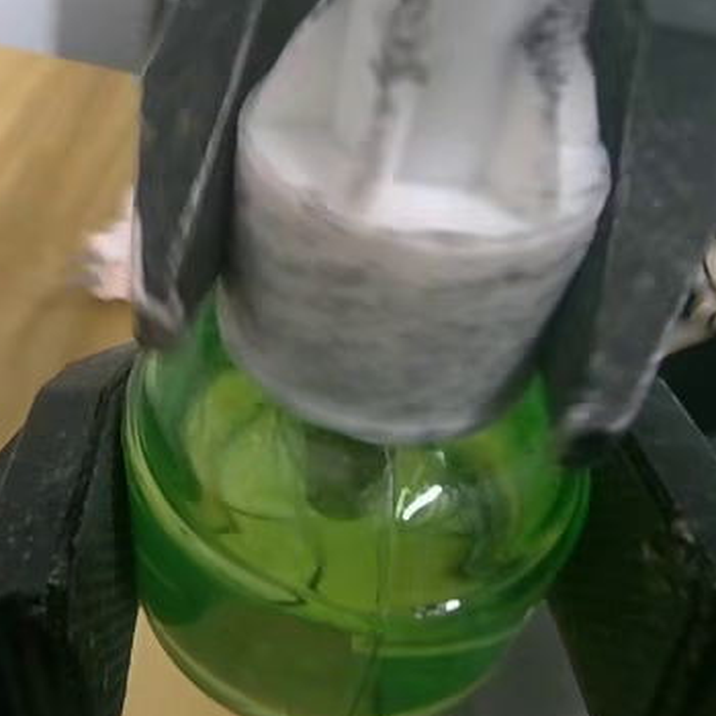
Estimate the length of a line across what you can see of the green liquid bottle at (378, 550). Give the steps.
Physical span ~ 3.7 cm
Edge pixels: (132, 497), (547, 587)
Span in pixels = sqrt((547 - 132)**2 + (587 - 497)**2) = 425 px
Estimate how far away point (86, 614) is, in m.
0.062
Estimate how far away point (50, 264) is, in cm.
36.9
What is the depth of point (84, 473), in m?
0.066
